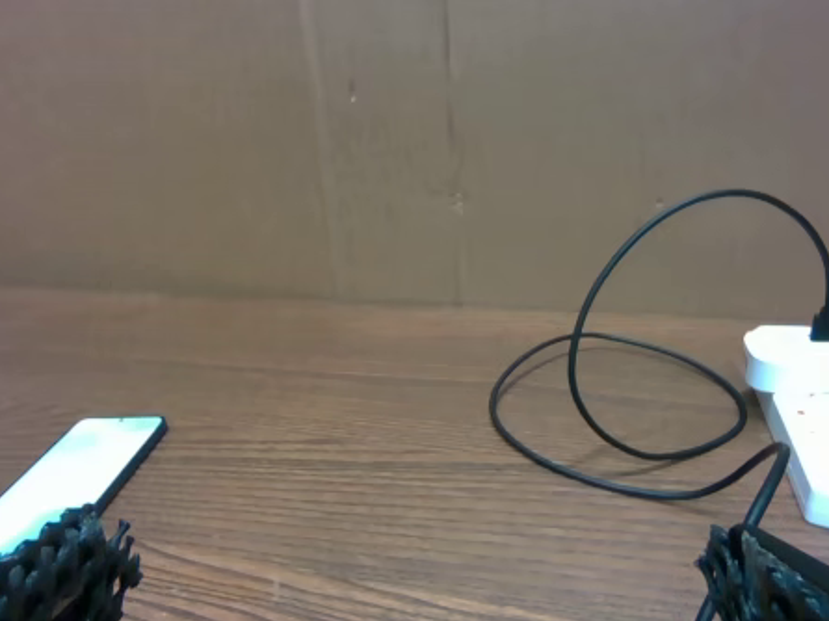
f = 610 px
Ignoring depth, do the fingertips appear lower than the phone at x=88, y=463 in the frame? Yes.
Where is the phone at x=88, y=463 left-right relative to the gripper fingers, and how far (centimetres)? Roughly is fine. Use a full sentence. The lateral move that lines the hand up with the phone at x=88, y=463 is 24 centimetres left.
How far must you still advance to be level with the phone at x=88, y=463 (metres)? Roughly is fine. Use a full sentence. Depth-wise, along the approach, the phone at x=88, y=463 lies in front of the fingers by 0.27 metres.
